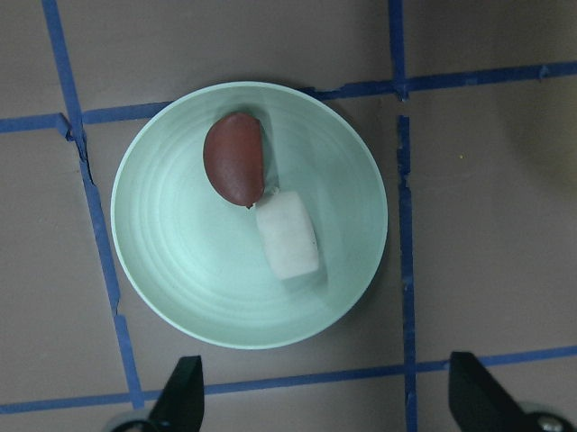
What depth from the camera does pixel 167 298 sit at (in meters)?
0.323

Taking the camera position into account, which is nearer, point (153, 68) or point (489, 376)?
point (489, 376)

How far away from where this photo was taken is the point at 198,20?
0.950ft

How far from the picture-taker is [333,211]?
0.322 m

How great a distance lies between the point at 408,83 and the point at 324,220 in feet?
0.388

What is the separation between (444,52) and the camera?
0.985ft

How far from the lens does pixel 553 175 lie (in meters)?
0.327

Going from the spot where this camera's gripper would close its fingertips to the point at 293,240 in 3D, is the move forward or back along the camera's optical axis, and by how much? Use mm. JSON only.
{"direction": "forward", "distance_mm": 131}

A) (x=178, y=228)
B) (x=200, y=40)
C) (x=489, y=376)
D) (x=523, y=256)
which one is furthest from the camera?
(x=523, y=256)

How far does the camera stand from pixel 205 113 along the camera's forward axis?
29.3 centimetres

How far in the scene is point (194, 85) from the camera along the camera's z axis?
301 millimetres

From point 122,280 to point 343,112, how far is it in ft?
0.720

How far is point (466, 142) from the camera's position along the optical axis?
0.317 metres

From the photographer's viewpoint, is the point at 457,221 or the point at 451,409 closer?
the point at 451,409

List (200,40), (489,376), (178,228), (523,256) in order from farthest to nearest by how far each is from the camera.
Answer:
(523,256)
(178,228)
(200,40)
(489,376)

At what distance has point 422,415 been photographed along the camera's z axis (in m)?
0.382

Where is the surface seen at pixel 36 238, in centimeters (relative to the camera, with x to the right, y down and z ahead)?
(-19.9, 1.7, 32.7)

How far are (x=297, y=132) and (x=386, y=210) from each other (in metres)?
0.086

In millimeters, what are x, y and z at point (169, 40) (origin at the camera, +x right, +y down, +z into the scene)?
(-85, -125, 292)

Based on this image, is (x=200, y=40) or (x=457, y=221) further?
(x=457, y=221)

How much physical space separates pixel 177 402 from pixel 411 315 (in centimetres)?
27.4

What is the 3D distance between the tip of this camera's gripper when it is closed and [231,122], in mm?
171

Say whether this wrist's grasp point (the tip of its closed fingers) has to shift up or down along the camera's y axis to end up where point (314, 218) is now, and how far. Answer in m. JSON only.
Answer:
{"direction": "up", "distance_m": 0.057}

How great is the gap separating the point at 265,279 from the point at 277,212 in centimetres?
7.0

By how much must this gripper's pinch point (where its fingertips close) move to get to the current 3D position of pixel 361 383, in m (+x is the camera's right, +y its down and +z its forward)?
(0.051, 0.090, 0.211)

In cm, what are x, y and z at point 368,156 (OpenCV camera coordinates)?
(5.3, -4.3, 28.8)

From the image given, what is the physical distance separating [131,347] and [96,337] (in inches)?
1.19
